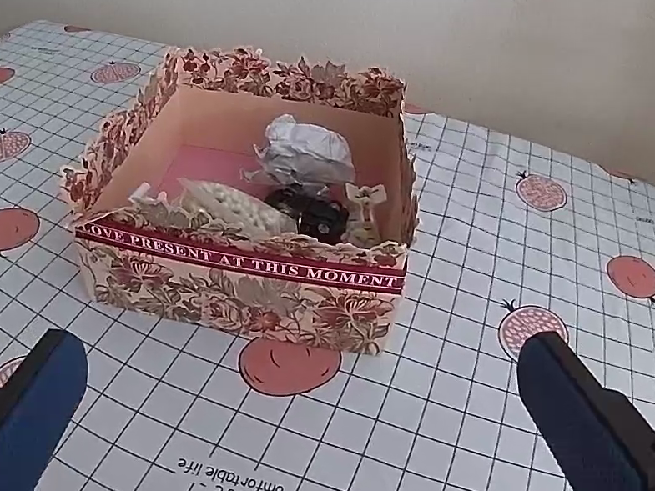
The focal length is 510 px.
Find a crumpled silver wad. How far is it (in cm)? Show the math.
Location: (309, 148)
Edges: (265, 142), (354, 174)
Apparent span = √((354 - 265)² + (174 - 142)²) = 95 px
True span ≈ 8.5 cm
Distance from the camera = focal length · true span / apparent span = 510 · 8.5 / 95 = 45.6 cm
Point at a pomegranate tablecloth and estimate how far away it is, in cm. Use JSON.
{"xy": [385, 448], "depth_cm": 30.7}
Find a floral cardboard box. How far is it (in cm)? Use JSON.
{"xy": [235, 282], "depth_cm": 33.3}
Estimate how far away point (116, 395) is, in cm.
32.0
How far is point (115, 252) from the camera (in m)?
0.339
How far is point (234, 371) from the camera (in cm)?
34.9
